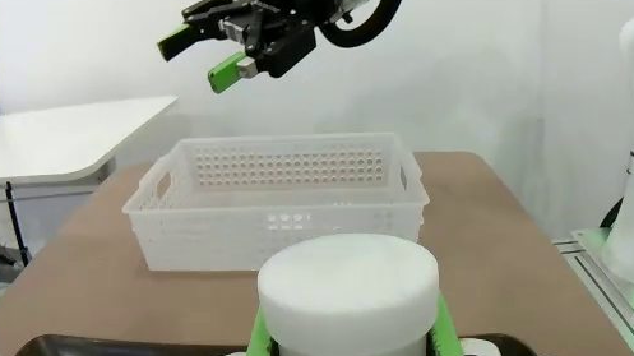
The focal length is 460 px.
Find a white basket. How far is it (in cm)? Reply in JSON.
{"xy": [283, 190], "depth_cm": 60.5}
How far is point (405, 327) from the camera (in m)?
0.12
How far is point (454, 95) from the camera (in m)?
1.34
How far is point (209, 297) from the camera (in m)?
0.40
